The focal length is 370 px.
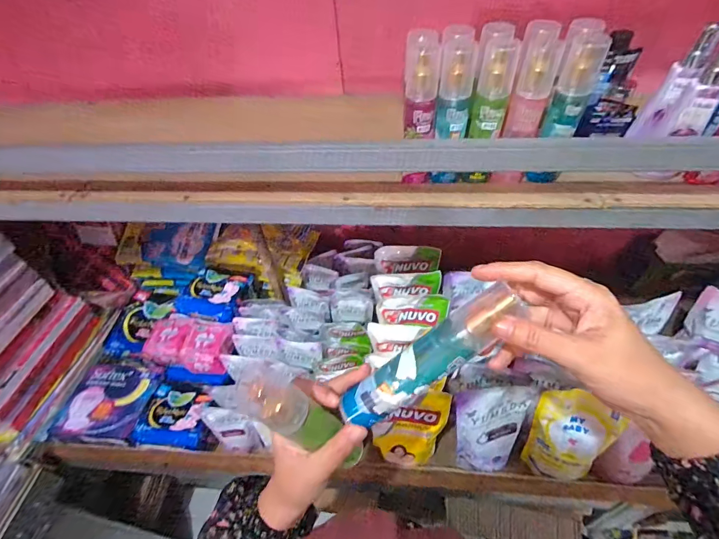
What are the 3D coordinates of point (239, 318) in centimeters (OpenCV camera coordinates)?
(-23.3, 9.5, 71.6)

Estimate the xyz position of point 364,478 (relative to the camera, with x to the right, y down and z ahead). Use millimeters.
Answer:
(9, 367, 646)

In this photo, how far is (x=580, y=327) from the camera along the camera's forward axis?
24.8 centimetres

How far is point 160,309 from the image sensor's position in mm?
800

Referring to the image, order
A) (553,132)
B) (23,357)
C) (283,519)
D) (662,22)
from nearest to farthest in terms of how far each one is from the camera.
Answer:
(283,519), (553,132), (662,22), (23,357)

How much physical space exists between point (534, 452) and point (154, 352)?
0.676 m

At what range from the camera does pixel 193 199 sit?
48.0cm

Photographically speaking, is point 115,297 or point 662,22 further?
point 115,297

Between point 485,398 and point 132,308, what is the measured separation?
0.729 m

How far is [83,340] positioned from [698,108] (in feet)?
3.450

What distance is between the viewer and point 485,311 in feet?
0.890

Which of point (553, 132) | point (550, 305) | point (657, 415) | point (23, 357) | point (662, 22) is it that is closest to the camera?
point (657, 415)

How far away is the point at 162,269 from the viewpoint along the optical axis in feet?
2.686

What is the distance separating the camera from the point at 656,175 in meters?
0.470

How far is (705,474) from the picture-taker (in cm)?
22.4

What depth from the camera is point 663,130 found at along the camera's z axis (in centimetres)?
43.3

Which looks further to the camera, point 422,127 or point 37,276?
point 37,276

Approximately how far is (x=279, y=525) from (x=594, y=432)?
466 mm

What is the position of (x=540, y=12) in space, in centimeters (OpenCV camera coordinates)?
(29.4, -41.8, 59.9)

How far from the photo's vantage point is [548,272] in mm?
256

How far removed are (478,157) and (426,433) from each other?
41.4 centimetres

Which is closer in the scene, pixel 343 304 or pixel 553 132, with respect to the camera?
pixel 553 132

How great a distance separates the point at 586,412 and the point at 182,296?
729 millimetres
